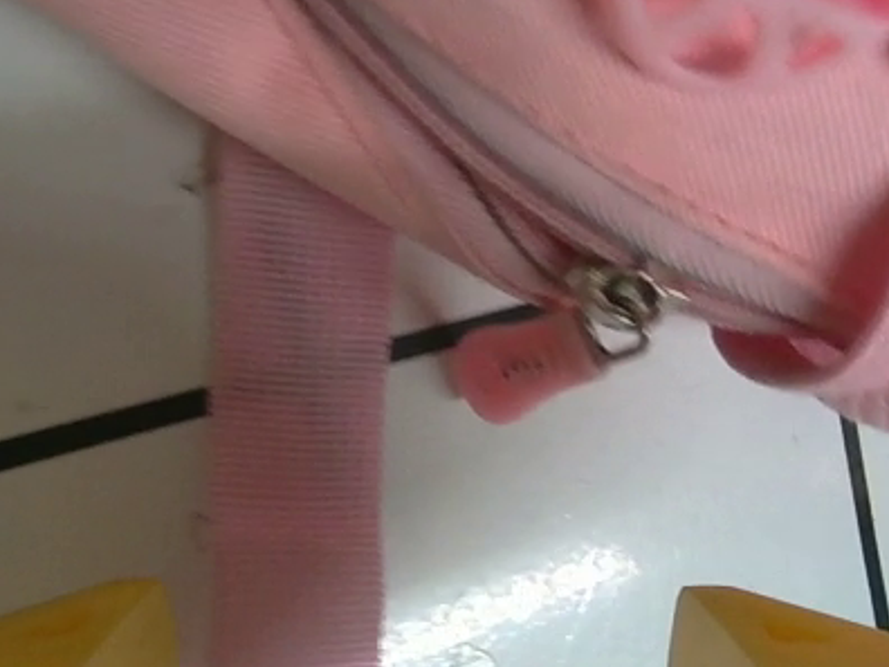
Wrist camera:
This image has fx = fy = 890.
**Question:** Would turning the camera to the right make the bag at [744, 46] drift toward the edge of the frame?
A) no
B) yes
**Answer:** A)

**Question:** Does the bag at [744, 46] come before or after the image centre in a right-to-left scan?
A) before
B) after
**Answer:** A)

